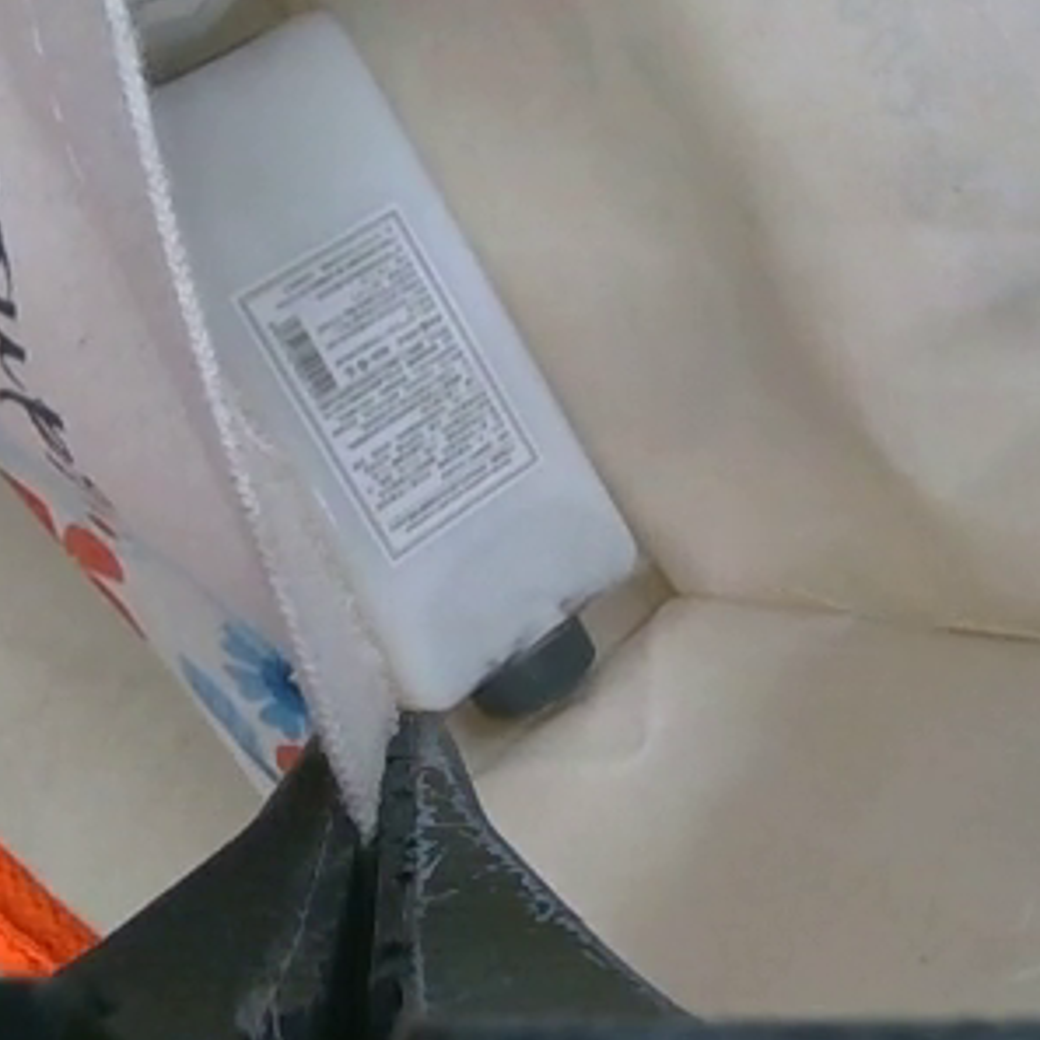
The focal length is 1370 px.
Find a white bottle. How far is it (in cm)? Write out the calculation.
Pixel: (369, 344)
Edges: (216, 65), (559, 696)
Span in the image = sqrt((559 - 216)**2 + (696 - 65)**2) = 718 px
Actual span ~ 17.4 cm
Distance from the camera = focal length * actual span / span in the image = 1370 * 17.4 / 718 = 33.2 cm
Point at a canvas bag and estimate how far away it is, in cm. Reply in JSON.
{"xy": [978, 113], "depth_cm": 21.4}
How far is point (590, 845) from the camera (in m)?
0.308
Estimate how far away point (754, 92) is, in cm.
24.1
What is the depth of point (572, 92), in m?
0.286
